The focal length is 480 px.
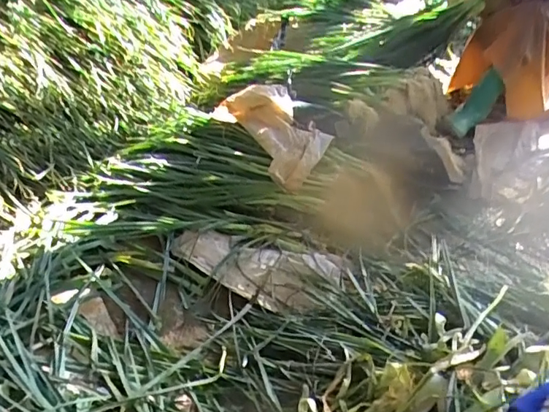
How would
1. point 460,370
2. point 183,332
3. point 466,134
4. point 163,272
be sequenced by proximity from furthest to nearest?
1. point 466,134
2. point 163,272
3. point 183,332
4. point 460,370

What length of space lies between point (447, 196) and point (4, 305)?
3.906 feet

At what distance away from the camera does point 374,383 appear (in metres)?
0.819

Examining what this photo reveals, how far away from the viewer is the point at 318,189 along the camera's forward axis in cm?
128.0

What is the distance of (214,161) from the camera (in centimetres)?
128.6

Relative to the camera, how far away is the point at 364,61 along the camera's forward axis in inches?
56.31

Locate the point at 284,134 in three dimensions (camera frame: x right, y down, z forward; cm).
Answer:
(2.6, -18.7, 125.6)

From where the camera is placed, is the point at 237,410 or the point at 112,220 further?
the point at 112,220

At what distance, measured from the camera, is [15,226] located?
1.278 metres

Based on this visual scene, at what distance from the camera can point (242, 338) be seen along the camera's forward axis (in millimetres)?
1007

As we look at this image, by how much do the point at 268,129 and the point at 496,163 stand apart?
815 mm

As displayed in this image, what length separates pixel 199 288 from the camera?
112.5 centimetres

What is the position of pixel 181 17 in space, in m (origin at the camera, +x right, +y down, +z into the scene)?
(-0.278, -0.565, 1.446)

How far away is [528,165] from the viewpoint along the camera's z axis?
1667 mm

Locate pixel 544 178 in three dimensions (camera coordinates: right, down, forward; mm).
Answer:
(869, -88, 1558)

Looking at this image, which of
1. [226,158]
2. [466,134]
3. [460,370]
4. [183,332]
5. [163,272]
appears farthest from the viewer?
[466,134]

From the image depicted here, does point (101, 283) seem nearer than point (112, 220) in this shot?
Yes

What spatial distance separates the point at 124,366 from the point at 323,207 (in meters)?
0.632

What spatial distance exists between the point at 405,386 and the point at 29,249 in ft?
3.024

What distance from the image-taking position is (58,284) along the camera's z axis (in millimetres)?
1102

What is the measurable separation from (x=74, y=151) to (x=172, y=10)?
1.664ft

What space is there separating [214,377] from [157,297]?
0.845 feet
